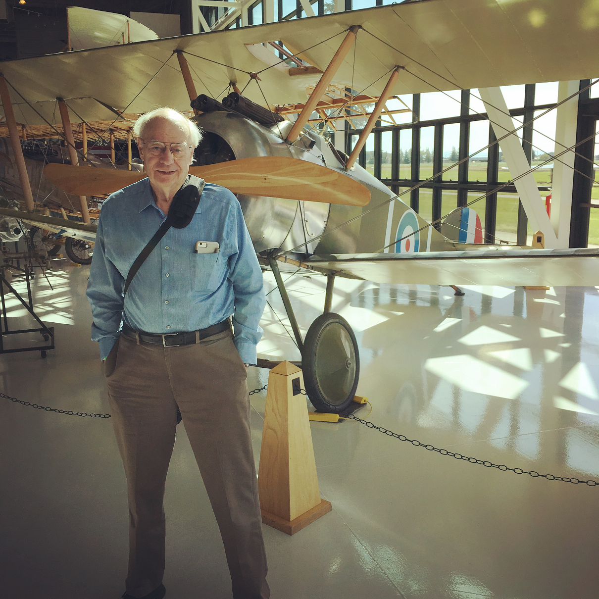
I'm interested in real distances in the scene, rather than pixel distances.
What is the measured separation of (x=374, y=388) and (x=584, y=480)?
1.76 metres

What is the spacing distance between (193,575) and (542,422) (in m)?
2.60

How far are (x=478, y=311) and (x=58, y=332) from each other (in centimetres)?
554

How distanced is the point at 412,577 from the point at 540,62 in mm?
3844

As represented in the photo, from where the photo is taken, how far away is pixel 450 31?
3.46 m

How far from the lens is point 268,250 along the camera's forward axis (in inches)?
138

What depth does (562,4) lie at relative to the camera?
3037 millimetres

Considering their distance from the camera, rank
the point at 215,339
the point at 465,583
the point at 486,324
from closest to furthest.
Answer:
the point at 215,339, the point at 465,583, the point at 486,324

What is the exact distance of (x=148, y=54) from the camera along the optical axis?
427 cm

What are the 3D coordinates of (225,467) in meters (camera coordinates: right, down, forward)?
(-0.24, 0.55, 1.57)

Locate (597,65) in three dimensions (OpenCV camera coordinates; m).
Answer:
(2.34, -1.83, 3.77)

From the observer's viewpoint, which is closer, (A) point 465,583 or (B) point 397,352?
(A) point 465,583

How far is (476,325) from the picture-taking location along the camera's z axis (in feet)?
19.8

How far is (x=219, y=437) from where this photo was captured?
156cm

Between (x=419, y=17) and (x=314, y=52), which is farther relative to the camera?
(x=314, y=52)

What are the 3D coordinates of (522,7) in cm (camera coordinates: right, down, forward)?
(144, -189, 311)

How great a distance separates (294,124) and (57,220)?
228 centimetres

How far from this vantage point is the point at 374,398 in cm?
387

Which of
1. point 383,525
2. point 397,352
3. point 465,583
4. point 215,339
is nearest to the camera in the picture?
point 215,339

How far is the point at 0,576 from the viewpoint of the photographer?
1901mm

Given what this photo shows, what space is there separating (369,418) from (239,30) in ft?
10.0

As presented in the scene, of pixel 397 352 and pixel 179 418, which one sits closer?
pixel 179 418

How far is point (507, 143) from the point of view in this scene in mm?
7809
